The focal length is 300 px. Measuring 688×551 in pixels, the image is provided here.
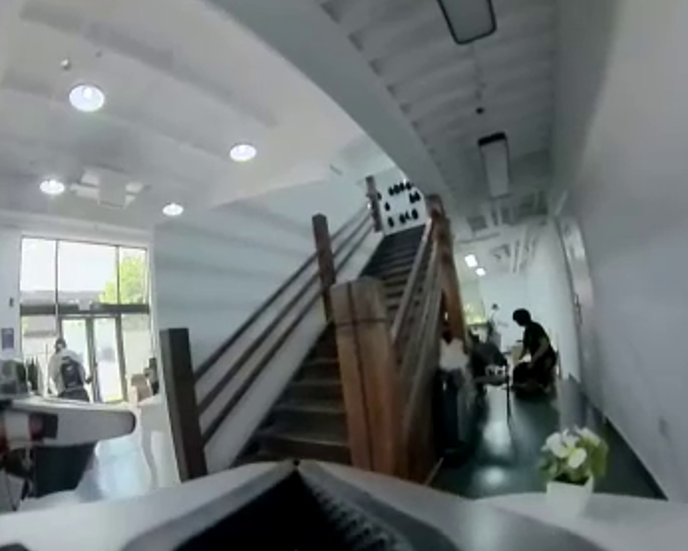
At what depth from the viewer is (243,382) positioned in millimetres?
2158

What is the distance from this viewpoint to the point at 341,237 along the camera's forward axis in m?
4.23

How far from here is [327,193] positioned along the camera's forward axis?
427.3 centimetres

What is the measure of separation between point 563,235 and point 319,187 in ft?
10.06

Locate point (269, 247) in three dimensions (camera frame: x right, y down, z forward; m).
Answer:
(-0.725, -0.282, 2.886)

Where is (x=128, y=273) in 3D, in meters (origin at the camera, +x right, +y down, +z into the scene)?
(-5.237, -0.175, 6.239)

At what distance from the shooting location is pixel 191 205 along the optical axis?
6.54 metres

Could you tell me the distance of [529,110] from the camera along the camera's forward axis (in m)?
2.16

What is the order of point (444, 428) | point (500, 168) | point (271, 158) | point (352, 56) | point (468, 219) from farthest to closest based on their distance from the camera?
point (271, 158) → point (468, 219) → point (500, 168) → point (444, 428) → point (352, 56)

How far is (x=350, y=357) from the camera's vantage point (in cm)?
101.7

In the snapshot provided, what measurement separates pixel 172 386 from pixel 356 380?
130.9 cm

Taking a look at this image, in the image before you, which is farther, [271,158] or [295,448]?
[271,158]

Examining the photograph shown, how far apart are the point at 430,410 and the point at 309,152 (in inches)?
222.68

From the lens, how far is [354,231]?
15.128ft

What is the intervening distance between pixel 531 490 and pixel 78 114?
728.5cm

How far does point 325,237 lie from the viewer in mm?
3672

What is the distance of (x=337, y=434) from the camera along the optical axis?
1.79m

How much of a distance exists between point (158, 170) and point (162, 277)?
4978mm

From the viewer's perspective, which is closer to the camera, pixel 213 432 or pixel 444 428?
pixel 213 432

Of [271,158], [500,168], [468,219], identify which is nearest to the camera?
[500,168]

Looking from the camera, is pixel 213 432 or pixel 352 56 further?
pixel 213 432

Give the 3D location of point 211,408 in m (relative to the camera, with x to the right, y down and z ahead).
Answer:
(-0.929, 0.939, 1.855)

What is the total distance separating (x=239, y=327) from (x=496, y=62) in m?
2.63
